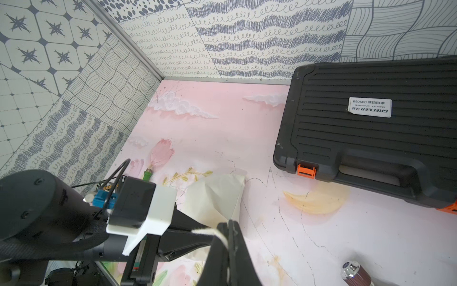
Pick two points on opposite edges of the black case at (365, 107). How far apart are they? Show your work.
Actual size ≈ 26.8 cm
Edge pixels: (365, 63), (365, 189)
Apparent size = 189 − 63 = 126 px
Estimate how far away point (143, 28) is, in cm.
62.2
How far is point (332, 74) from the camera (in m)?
0.395
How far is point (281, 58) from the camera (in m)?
0.493
